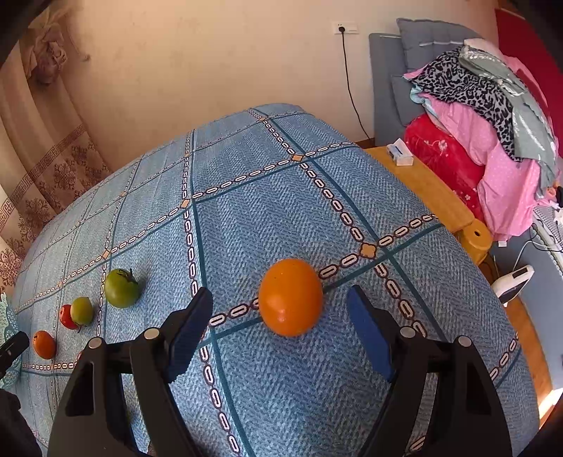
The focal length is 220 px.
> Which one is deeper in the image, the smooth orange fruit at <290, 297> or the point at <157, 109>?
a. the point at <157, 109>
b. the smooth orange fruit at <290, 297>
a
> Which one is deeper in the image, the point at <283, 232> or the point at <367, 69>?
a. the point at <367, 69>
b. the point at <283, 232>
a
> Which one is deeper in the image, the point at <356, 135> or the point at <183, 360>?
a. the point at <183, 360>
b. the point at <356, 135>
b
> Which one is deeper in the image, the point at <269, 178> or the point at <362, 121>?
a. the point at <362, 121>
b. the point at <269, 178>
a
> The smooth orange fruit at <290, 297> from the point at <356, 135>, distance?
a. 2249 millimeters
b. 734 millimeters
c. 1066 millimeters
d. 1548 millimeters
d
